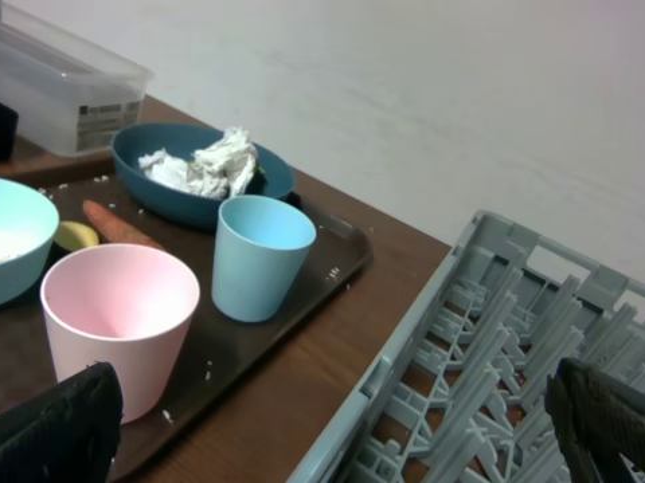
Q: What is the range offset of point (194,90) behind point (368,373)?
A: 20.1 inches.
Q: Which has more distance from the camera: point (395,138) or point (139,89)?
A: Point (395,138).
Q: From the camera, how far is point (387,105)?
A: 23.4 inches.
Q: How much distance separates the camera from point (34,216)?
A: 13.0 inches.
